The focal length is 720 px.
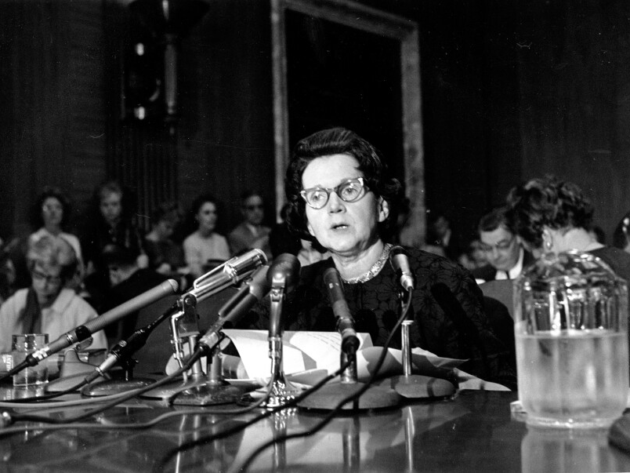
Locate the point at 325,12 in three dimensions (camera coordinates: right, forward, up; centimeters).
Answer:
(6, 407, 127)

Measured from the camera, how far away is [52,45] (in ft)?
12.6

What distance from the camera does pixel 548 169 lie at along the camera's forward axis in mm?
4114

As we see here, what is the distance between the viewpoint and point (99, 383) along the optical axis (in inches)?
51.0

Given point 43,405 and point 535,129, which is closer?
point 43,405

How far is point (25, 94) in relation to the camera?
3.72 metres

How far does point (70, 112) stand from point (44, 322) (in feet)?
3.70

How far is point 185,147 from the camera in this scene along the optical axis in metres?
4.20

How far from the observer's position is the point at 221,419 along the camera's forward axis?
40.0 inches

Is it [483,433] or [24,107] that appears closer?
[483,433]

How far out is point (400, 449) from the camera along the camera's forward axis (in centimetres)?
79

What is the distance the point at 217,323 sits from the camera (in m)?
1.06

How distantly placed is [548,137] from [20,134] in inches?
117

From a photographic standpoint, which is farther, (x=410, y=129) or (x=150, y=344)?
(x=410, y=129)

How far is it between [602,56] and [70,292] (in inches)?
124

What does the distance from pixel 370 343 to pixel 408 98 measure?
3.44m

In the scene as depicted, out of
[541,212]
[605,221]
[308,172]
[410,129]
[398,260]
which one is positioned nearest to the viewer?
[398,260]

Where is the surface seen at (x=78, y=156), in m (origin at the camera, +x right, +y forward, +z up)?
(-1.34, 4.04, 0.45)

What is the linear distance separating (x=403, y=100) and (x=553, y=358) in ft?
12.1

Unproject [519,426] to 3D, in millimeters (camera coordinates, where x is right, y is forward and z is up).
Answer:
(256, 902, -238)

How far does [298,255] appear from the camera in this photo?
308 centimetres

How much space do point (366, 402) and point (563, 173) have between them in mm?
3357

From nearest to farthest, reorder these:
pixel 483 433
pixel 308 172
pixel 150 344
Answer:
pixel 483 433 < pixel 308 172 < pixel 150 344
